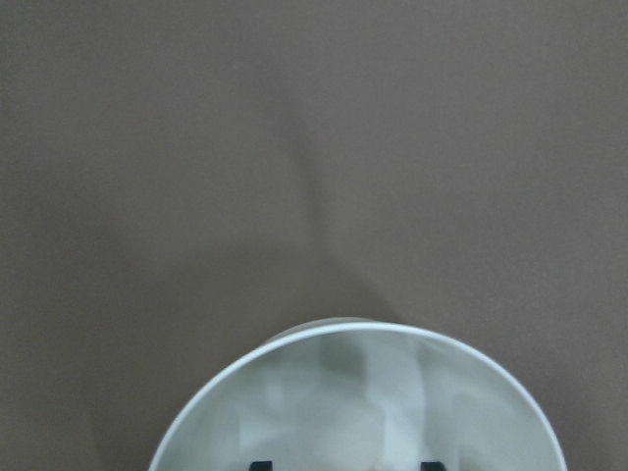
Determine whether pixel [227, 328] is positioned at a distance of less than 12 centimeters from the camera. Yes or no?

no

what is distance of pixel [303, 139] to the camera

Looks like 15.7 centimeters.

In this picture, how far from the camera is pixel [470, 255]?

Depth: 16.5 centimeters.

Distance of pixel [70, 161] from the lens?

That's 15.3 centimeters.

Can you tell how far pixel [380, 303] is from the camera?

The depth is 16.5 centimeters.

